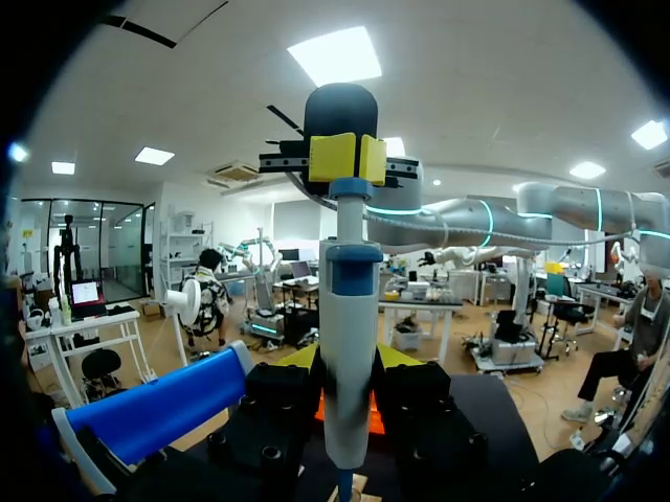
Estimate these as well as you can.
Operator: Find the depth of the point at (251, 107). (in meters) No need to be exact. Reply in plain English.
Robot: 1.7 m from the camera.
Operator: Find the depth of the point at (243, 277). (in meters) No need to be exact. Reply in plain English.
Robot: 3.0 m from the camera.
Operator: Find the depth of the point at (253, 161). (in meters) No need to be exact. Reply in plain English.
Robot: 3.2 m from the camera.
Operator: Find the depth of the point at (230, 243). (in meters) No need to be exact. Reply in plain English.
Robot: 5.0 m from the camera.
